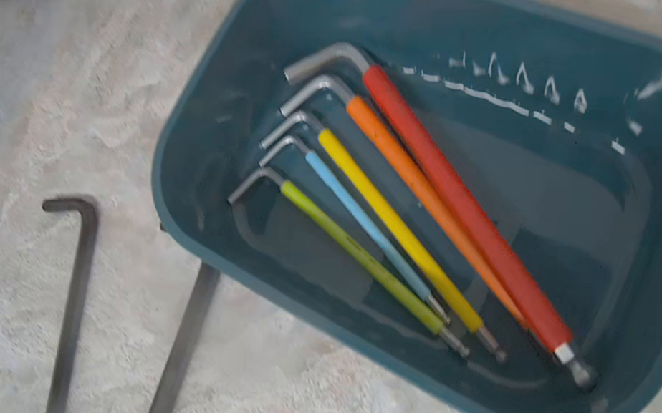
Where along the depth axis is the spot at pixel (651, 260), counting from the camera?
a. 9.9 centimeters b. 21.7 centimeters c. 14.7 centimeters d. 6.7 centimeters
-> b
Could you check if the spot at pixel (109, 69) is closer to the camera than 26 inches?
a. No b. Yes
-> b
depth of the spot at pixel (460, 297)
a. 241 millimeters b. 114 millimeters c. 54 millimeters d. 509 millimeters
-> a
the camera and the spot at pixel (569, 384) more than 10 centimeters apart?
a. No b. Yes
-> b
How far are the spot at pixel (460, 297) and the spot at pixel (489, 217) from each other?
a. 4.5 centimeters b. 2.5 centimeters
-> a
